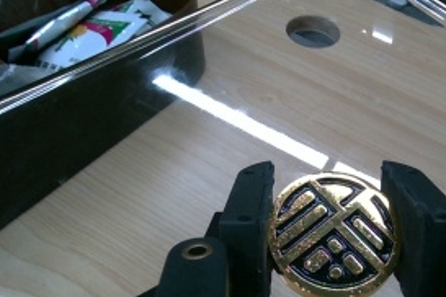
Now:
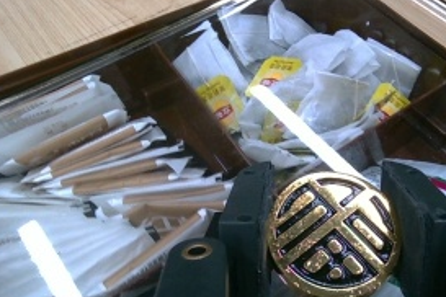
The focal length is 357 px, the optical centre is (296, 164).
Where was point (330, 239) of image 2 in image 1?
moved
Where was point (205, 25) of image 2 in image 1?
out of view
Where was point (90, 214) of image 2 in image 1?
out of view
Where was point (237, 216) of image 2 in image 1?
on the gripper
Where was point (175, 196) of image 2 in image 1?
out of view
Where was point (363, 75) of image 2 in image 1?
out of view
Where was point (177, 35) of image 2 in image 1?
out of view
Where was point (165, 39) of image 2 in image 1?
out of view
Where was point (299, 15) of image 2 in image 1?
out of view
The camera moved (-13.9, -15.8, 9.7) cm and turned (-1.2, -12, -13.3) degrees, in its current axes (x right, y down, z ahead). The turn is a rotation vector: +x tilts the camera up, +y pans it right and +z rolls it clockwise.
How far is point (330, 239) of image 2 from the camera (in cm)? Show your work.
Match in image 1: it moved, so can't triangulate
Depth ≈ 8.4 cm
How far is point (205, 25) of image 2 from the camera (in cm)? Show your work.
Match in image 1: out of view, so can't triangulate
Depth ≈ 21.6 cm
